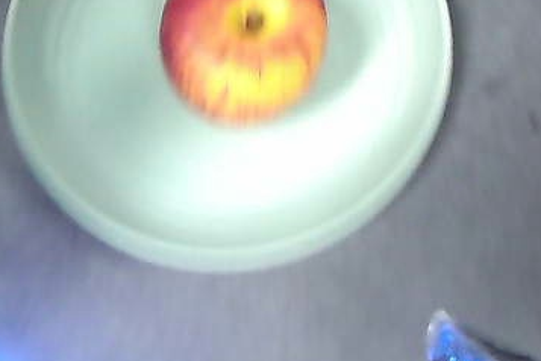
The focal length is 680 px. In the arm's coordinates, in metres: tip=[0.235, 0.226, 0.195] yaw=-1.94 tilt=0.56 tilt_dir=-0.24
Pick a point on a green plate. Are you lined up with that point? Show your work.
Green plate: at (182, 190)
Where the gripper would land: (228, 327)
Gap right in the image ≈ -0.022 m
Gap up in the image ≈ 0.065 m
Image right, in the arm's axes = (cos(yaw), sin(yaw)) = (cos(-1.94), sin(-1.94)) = (-0.361, -0.933)
Image up, in the arm's axes = (-sin(yaw), cos(yaw)) = (0.933, -0.361)
Move = gap right * image right + gap up * image up = -0.022 * (-0.361, -0.933) + 0.065 * (0.933, -0.361) = (0.069, -0.003) m
Target = tip + move = (0.235, 0.226) + (0.069, -0.003) = (0.304, 0.223) m
Length of the move = sqrt(0.069^2 + (-0.003)^2) = 0.069 m
Lined up (within 0.02 m)? 0.069 >= 0.02, so no
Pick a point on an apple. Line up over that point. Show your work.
Apple: at (243, 18)
Where the gripper would land: (228, 327)
Gap right in the image ≈ 0.007 m
Gap up in the image ≈ 0.117 m
Image right, in the arm's axes = (cos(yaw), sin(yaw)) = (cos(-1.94), sin(-1.94)) = (-0.361, -0.933)
Image up, in the arm's axes = (-sin(yaw), cos(yaw)) = (0.933, -0.361)
Move = gap right * image right + gap up * image up = 0.007 * (-0.361, -0.933) + 0.117 * (0.933, -0.361) = (0.107, -0.049) m
Target = tip + move = (0.235, 0.226) + (0.107, -0.049) = (0.342, 0.177) m
Length of the move = sqrt(0.107^2 + (-0.049)^2) = 0.118 m
Lined up to begin with (within 0.02 m)? 0.118 >= 0.02, so no
